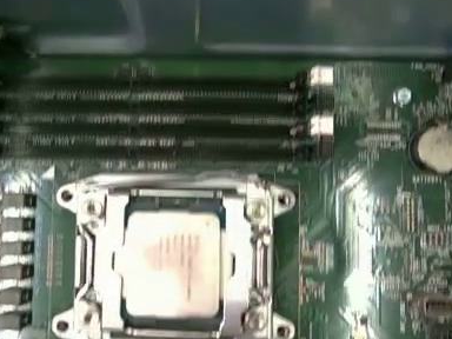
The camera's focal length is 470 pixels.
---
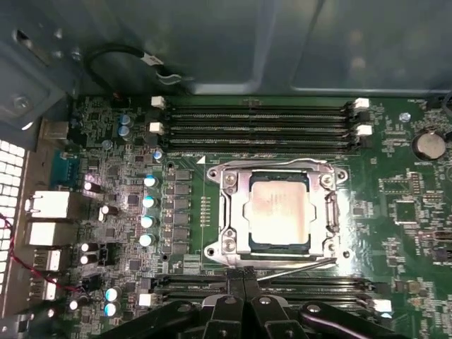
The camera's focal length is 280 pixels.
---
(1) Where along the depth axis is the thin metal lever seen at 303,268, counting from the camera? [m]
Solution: Approximately 0.191 m.
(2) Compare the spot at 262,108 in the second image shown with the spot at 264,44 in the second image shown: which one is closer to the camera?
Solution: The spot at 264,44 in the second image shown.
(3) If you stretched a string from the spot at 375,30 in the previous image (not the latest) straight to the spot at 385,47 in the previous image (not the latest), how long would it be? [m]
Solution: Approximately 0.020 m.
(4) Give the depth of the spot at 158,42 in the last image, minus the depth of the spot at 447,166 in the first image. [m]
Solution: -0.040 m.
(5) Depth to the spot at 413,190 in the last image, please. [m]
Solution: Approximately 0.203 m.
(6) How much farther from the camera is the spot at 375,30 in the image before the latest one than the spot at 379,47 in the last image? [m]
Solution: 0.029 m.
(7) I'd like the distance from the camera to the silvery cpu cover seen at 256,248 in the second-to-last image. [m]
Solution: Approximately 0.196 m.
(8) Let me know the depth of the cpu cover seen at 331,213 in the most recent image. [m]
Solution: Approximately 0.194 m.
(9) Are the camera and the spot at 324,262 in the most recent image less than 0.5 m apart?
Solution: Yes.
